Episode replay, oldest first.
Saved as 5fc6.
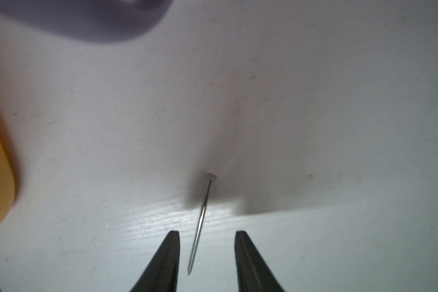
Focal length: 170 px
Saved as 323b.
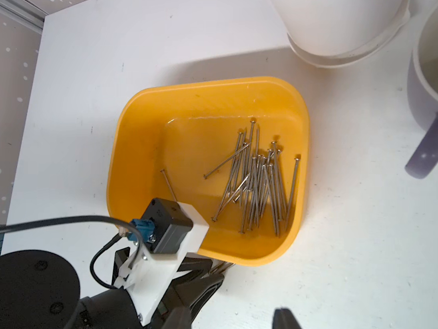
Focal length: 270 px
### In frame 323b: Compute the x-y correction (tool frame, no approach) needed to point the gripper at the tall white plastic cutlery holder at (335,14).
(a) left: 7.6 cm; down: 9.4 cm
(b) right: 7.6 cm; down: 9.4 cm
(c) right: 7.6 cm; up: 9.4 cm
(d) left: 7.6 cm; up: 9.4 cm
(c)

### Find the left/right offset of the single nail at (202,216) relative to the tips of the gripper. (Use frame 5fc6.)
left: 0.3 cm

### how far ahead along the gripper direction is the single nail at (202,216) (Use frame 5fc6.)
1.7 cm

